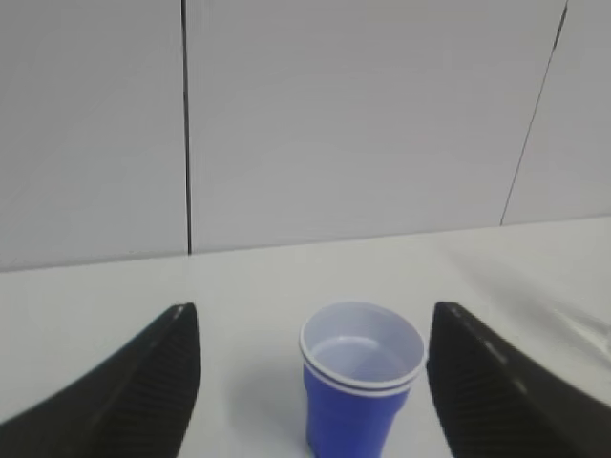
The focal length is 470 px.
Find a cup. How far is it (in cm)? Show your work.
Pixel: (359, 389)
Edge pixels: (304, 379), (413, 379)
Apparent size = 413 - 304 = 109 px
Actual size ≈ 6.0 cm
Depth = focal length * actual size / apparent size = 470 * 6.0 / 109 = 25.9 cm
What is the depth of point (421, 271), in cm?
50.2
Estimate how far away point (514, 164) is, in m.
0.58
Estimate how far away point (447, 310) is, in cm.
11.0
